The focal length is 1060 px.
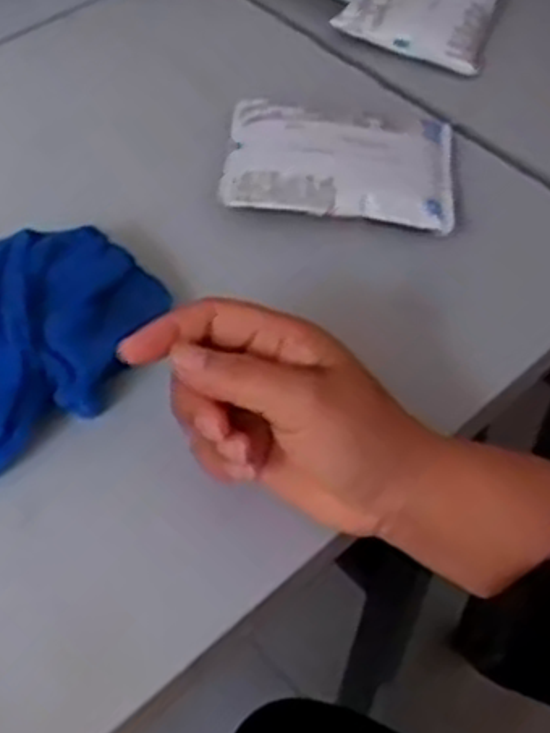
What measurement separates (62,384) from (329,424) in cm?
12.9

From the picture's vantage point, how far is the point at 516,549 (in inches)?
17.21

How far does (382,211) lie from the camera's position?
22.93 inches

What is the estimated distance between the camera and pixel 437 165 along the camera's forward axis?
60.5cm

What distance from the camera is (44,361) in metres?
0.48

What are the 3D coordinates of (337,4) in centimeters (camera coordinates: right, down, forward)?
(4.3, -25.0, 71.0)

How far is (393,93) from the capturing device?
2.178 ft

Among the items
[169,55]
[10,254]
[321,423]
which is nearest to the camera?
[321,423]

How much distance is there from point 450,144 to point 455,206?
1.99 inches

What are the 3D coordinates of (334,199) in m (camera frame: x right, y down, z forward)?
(0.032, -0.091, 0.575)

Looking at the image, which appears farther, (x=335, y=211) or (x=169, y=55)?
(x=169, y=55)

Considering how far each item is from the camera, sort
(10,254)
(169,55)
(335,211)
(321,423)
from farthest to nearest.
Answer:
(169,55) → (335,211) → (10,254) → (321,423)

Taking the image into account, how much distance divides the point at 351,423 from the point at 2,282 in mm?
181

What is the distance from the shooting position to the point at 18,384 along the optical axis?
1.534 ft

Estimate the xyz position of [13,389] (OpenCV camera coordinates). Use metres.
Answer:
(-0.116, 0.010, 0.467)

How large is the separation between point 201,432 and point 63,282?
0.12m

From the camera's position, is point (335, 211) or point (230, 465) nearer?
point (230, 465)

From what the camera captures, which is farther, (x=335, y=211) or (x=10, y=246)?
(x=335, y=211)

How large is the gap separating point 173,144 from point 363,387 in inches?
12.37

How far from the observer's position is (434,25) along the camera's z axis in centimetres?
70.2

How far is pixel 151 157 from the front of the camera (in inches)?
27.37

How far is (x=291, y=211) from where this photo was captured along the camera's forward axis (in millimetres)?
574

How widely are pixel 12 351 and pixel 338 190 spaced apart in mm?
208
